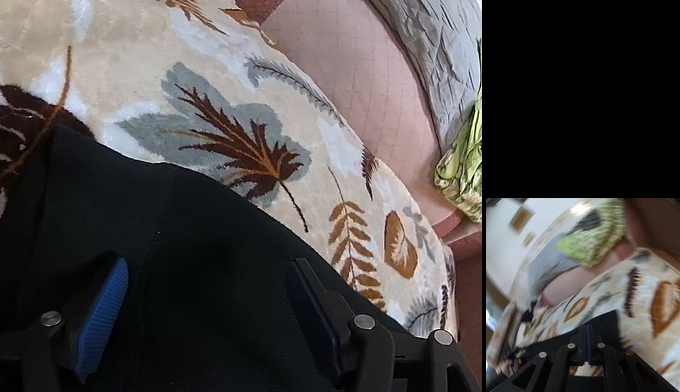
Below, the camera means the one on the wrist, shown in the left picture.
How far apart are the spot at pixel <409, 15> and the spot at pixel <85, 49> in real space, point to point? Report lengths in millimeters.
~497 mm

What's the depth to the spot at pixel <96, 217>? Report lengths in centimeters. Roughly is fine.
~11 cm

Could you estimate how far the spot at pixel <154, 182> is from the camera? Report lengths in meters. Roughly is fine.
~0.14 m

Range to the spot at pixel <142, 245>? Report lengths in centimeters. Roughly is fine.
~12 cm

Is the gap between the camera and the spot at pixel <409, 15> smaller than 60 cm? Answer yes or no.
yes

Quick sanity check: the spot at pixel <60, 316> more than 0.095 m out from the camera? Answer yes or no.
no

